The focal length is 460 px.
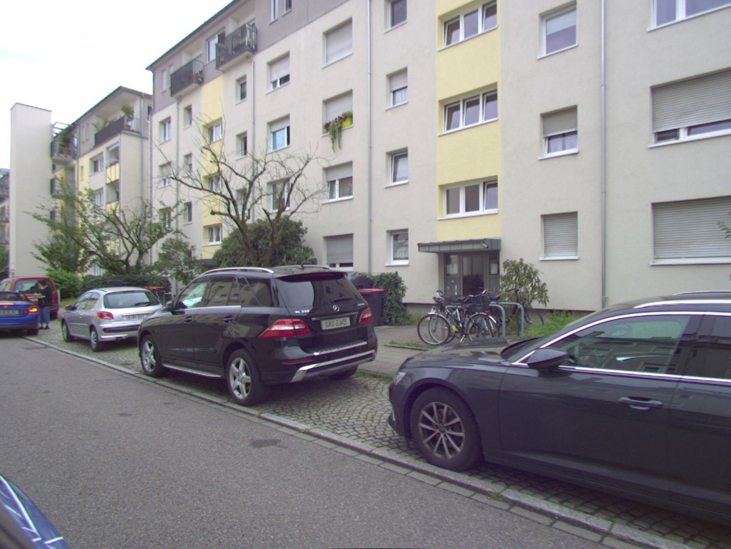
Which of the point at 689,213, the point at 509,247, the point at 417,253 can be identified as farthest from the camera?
the point at 417,253

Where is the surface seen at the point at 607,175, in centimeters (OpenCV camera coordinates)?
(612, -241, 1131)

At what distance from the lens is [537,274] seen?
37.8 ft

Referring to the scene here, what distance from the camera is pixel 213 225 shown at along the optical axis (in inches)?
974

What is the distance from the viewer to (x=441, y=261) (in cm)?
1500

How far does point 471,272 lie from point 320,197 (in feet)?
22.5

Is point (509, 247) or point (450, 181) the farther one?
point (450, 181)

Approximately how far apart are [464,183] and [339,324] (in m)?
9.66

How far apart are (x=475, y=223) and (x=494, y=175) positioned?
4.87 ft

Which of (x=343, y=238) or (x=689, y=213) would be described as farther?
(x=343, y=238)

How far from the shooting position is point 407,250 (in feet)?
51.4

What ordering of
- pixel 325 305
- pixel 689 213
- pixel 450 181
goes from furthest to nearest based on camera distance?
pixel 450 181
pixel 689 213
pixel 325 305

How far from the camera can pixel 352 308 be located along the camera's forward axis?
20.2 ft

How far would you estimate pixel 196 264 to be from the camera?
70.1 feet

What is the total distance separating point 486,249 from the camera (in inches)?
482

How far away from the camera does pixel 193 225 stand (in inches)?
1034

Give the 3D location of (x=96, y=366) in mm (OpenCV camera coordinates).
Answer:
(-5258, 1741, 9066)

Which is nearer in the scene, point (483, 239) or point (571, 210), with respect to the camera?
point (571, 210)

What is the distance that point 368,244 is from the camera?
1672cm

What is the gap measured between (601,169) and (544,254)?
8.45ft

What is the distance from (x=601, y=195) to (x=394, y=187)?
693 centimetres

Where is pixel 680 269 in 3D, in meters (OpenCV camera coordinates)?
(7.24, -0.12, 10.27)

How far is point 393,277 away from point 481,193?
3.83 meters
